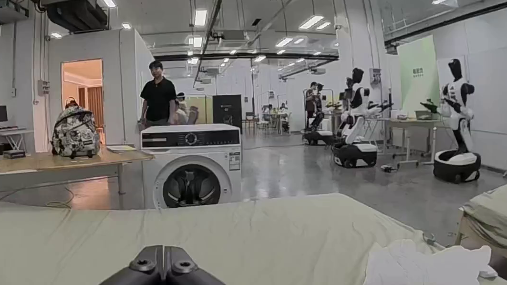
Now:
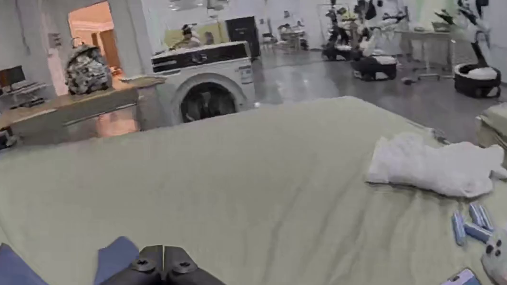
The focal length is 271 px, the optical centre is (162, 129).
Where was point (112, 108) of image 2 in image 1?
[93, 177]
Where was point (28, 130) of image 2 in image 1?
[4, 184]
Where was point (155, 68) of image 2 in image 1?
[144, 143]
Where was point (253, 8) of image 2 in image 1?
[240, 86]
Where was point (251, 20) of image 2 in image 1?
[237, 98]
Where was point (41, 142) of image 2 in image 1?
[16, 200]
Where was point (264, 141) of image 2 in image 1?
[257, 241]
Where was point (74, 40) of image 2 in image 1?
[62, 91]
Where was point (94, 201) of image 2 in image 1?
out of view
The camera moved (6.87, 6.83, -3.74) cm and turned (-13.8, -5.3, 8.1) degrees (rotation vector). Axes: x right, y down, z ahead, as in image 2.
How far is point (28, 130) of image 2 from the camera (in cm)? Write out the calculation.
Match in image 1: (4, 184)
Lens distortion: too large to triangulate
Depth by eye ≈ 125.4 cm
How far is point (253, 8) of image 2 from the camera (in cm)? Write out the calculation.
Match in image 1: (240, 86)
Lens distortion: too large to triangulate
Depth by eye ≈ 699.4 cm
